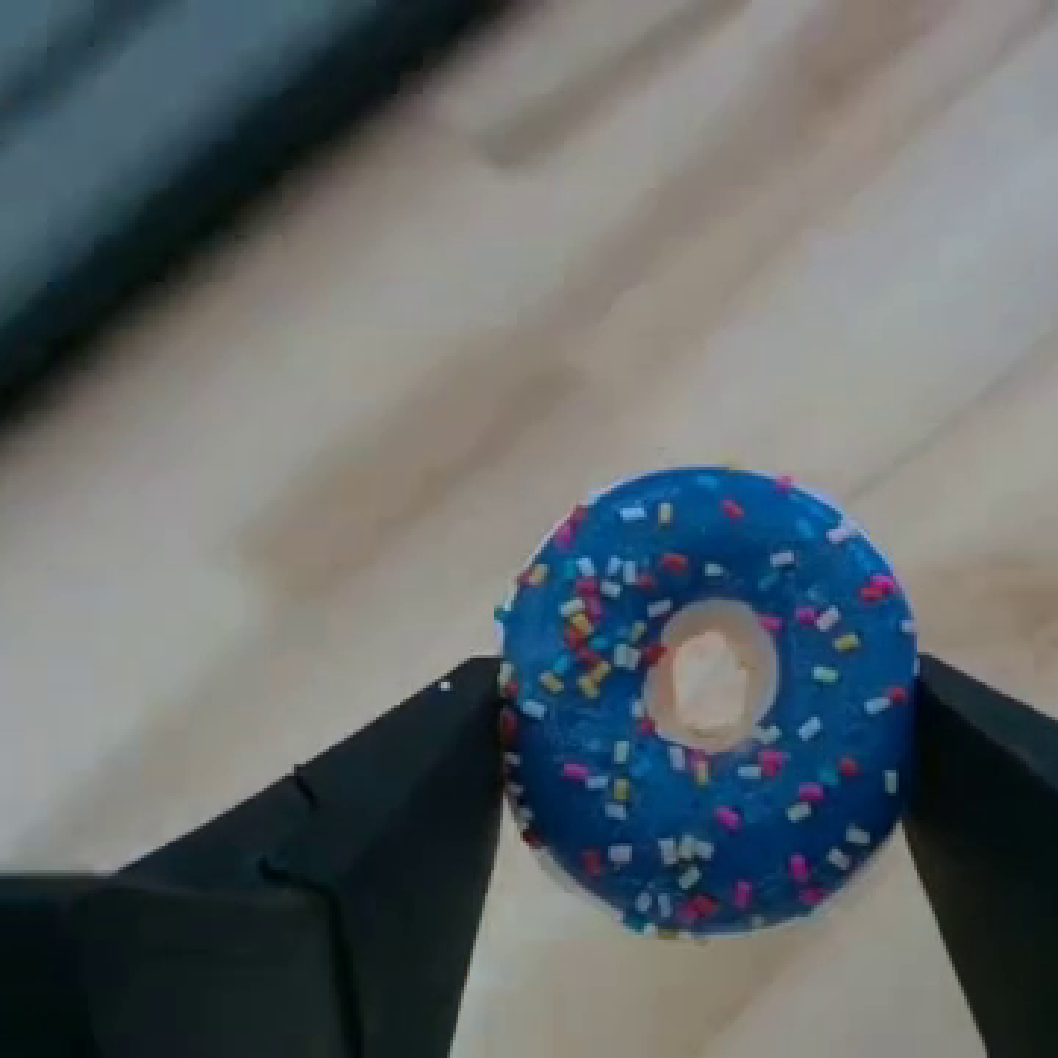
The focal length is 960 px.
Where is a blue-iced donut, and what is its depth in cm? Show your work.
Location: (712, 824)
Edges: (702, 468), (714, 932)
Apparent size = √((714 − 702)² + (932 − 468)²) = 464 px
True size ≈ 4.6 cm
Distance = focal length × true size / apparent size = 960 × 4.6 / 464 = 9.5 cm
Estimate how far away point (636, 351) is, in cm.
19.8
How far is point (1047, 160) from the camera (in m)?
0.194
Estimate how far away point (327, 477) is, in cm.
20.2
